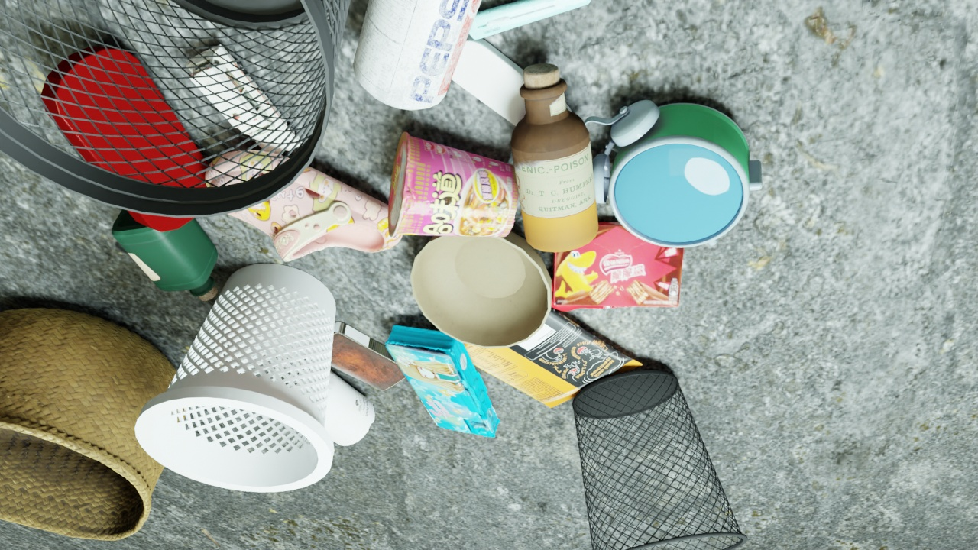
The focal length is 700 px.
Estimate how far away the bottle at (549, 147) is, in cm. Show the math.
Edge pixels: (539, 63), (565, 251)
Real size across the line of sight ≈ 16.5 cm
Apparent size = √((565 - 539)² + (251 - 63)²) = 190 px
Depth = focal length × real size / apparent size = 700 × 16.5 / 190 = 60.8 cm
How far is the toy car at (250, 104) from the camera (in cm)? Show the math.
Edge pixels: (202, 51), (289, 151)
Real size across the line of sight ≈ 11.8 cm
Apparent size = √((289 - 202)² + (151 - 51)²) = 133 px
Depth = focal length × real size / apparent size = 700 × 11.8 / 133 = 62.1 cm
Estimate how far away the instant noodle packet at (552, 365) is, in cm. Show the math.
Edge pixels: (465, 344), (641, 364)
Real size across the line of sight ≈ 22.2 cm
Apparent size = √((641 - 465)² + (364 - 344)²) = 177 px
Depth = focal length × real size / apparent size = 700 × 22.2 / 177 = 87.8 cm
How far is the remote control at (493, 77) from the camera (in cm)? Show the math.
Edge pixels: (458, 61), (525, 110)
Real size across the line of sight ≈ 7.3 cm
Apparent size = √((525 - 458)² + (110 - 61)²) = 83 px
Depth = focal length × real size / apparent size = 700 × 7.3 / 83 = 61.6 cm
